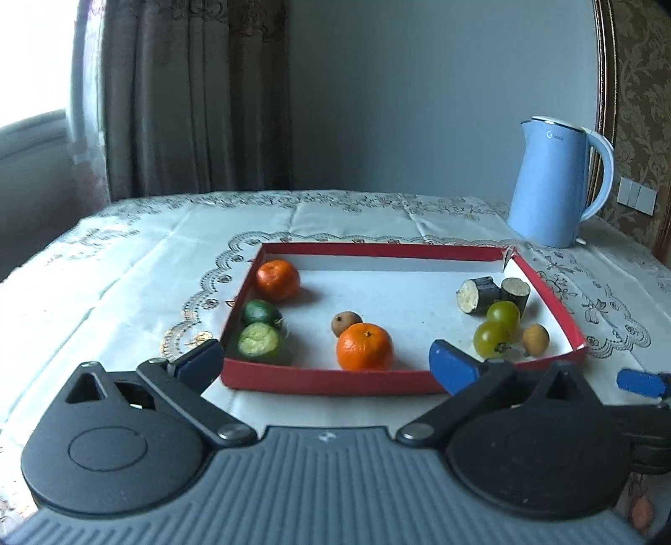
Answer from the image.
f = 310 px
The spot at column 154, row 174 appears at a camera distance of 73.5 centimeters.
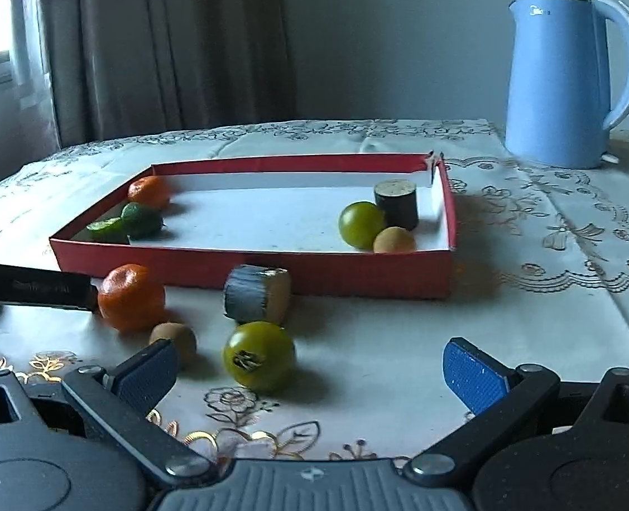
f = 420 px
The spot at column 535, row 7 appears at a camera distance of 40.0 centimeters.
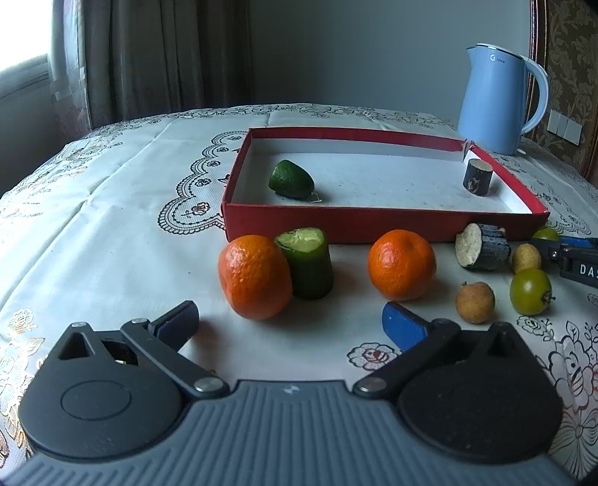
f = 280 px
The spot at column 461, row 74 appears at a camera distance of 86.3 centimeters.
